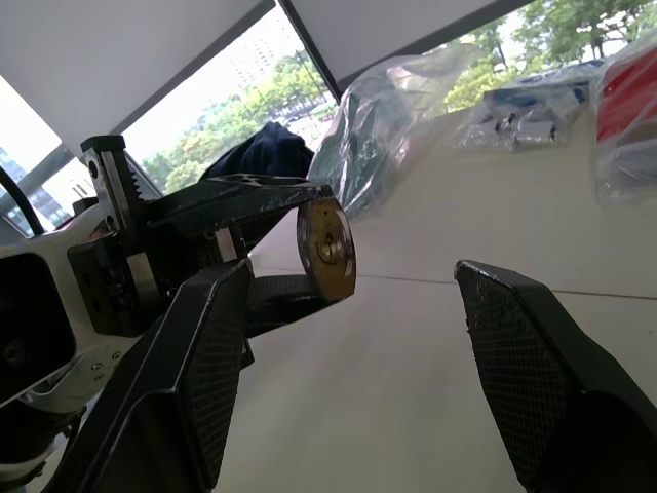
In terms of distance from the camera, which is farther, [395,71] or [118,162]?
[395,71]

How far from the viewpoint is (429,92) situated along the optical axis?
0.56 meters

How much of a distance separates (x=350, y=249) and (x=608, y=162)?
0.28m

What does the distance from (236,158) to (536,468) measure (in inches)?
42.74

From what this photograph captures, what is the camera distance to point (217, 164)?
1.08 meters

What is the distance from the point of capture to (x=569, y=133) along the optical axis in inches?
16.44

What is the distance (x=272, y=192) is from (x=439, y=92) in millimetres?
511

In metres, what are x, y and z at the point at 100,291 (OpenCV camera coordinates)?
(-0.076, 0.015, 0.137)

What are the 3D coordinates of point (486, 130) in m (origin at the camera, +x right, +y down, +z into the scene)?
(0.195, -0.138, 0.482)

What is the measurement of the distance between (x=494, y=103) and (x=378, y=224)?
0.676ft

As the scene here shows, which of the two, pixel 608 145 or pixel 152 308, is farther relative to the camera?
pixel 608 145

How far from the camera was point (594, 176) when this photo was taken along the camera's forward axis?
1.155ft

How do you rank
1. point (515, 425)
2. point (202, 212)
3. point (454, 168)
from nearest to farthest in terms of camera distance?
point (515, 425) → point (202, 212) → point (454, 168)

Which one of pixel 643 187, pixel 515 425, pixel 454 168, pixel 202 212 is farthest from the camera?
pixel 454 168

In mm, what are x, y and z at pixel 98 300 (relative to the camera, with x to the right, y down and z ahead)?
(-78, 19, 139)

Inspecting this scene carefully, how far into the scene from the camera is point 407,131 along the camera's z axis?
1.820 feet

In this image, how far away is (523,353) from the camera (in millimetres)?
70

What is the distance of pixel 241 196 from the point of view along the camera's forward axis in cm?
12.2

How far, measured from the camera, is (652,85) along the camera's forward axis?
312 millimetres

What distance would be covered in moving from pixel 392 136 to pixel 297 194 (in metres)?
0.48

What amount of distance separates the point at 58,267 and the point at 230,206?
0.07m

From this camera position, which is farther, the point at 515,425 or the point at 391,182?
the point at 391,182

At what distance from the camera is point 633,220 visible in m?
0.29
